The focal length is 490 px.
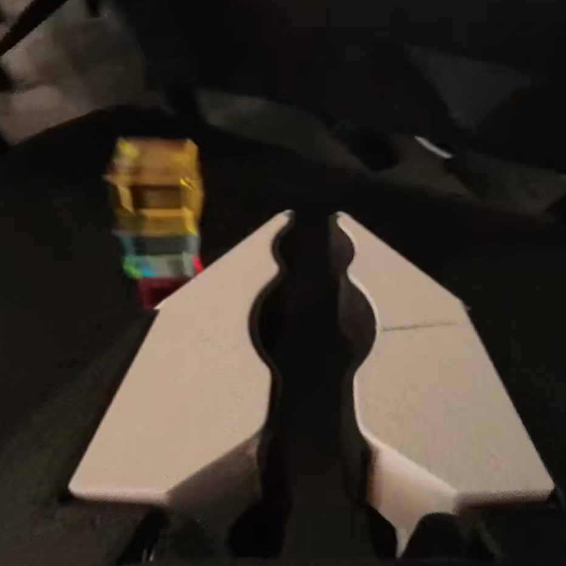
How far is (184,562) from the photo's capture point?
0.056 m

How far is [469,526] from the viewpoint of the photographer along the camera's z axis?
0.061 meters

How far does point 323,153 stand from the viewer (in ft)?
3.687

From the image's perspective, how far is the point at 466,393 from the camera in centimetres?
7.7

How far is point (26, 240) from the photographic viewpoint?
345 millimetres

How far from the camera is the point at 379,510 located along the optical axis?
0.249ft

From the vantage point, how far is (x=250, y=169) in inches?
16.52

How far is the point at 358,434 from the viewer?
0.072 m
